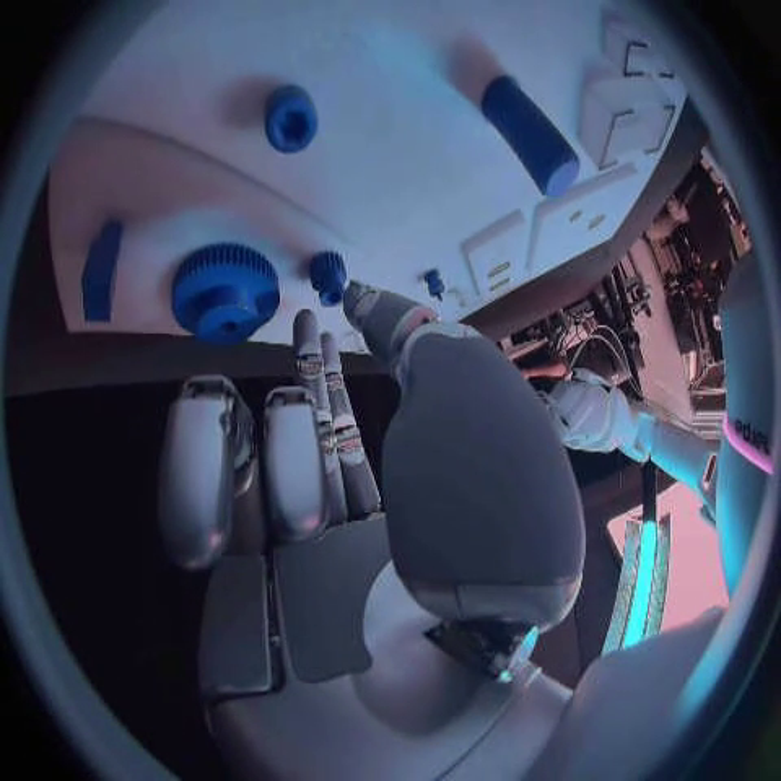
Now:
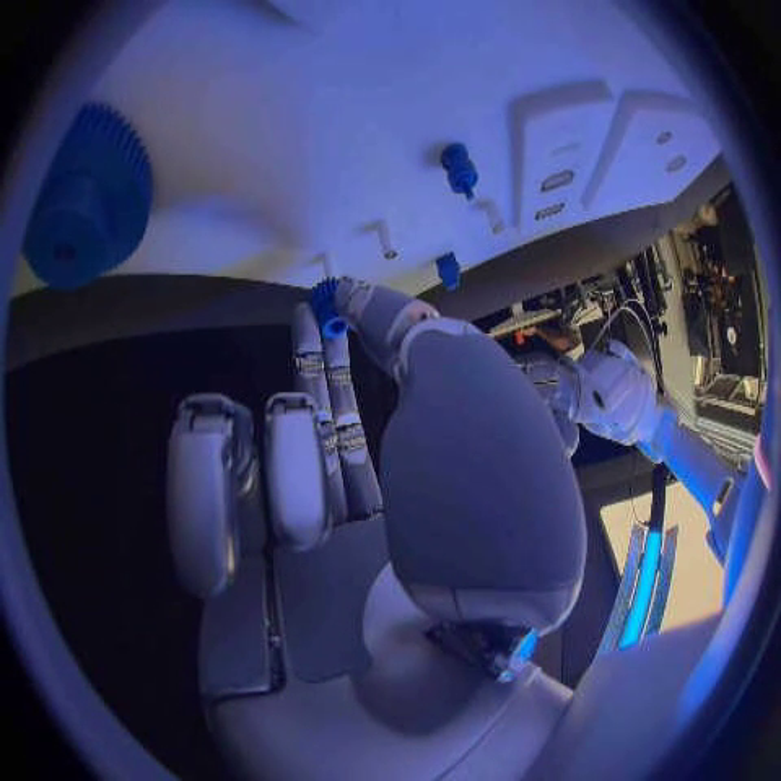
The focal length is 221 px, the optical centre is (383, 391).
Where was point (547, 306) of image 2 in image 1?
[534, 337]
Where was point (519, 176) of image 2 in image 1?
[472, 274]
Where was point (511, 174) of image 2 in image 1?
[468, 273]
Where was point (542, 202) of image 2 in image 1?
[492, 282]
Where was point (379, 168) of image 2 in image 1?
[389, 289]
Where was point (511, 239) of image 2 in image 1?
[478, 303]
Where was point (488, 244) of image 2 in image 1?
[462, 310]
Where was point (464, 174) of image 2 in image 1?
[436, 289]
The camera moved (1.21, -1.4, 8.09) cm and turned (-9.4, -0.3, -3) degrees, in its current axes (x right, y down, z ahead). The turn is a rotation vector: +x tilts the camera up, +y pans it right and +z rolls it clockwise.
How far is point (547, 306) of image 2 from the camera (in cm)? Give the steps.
In image 1: (534, 337)
Lens distortion: too large to triangulate
Estimated depth ≈ 124.7 cm
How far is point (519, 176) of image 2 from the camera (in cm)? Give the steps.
In image 1: (472, 274)
Lens distortion: too large to triangulate
Estimated depth ≈ 8.8 cm
